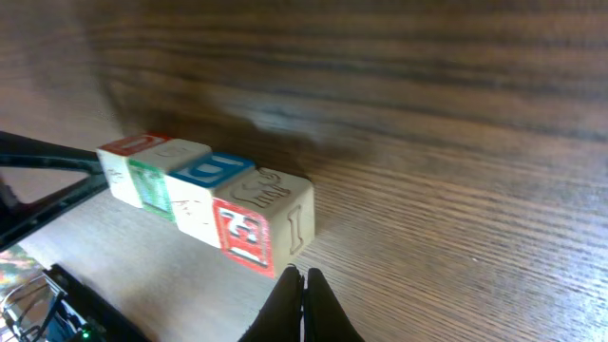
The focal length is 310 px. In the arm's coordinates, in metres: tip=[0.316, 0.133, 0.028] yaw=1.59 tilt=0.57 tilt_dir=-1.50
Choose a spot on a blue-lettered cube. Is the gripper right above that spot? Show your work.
Blue-lettered cube: pixel (216, 170)
Spot straight below the gripper: (353, 221)
Error right in the picture ≈ -0.057 m
Error up in the picture ≈ 0.015 m
Picture right, in the arm's axes = (cos(yaw), sin(yaw)) = (cos(1.59), sin(1.59)) = (-0.019, 1.000)
Picture up, in the arm's axes = (-sin(yaw), cos(yaw)) = (-1.000, -0.019)
Move = error right * picture right + error up * picture up = -0.057 * (-0.019, 1.000) + 0.015 * (-1.000, -0.019) = (-0.014, -0.057) m
Goal = tip + move = (0.316, 0.133) + (-0.014, -0.057) = (0.302, 0.076) m
Distance to move = sqrt((-0.014)^2 + (-0.057)^2) = 0.059 m
Lined up (within 0.02 m)? 0.059 >= 0.02, so no
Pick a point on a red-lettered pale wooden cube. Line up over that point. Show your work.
Red-lettered pale wooden cube: pixel (264, 204)
Spot straight below the gripper: (353, 221)
Error right in the picture ≈ -0.024 m
Error up in the picture ≈ 0.013 m
Picture right, in the arm's axes = (cos(yaw), sin(yaw)) = (cos(1.59), sin(1.59)) = (-0.019, 1.000)
Picture up, in the arm's axes = (-sin(yaw), cos(yaw)) = (-1.000, -0.019)
Move = error right * picture right + error up * picture up = -0.024 * (-0.019, 1.000) + 0.013 * (-1.000, -0.019) = (-0.013, -0.024) m
Goal = tip + move = (0.316, 0.133) + (-0.013, -0.024) = (0.303, 0.109) m
Distance to move = sqrt((-0.013)^2 + (-0.024)^2) = 0.027 m
Lined up before the move (within 0.02 m)? 0.027 >= 0.02, so no
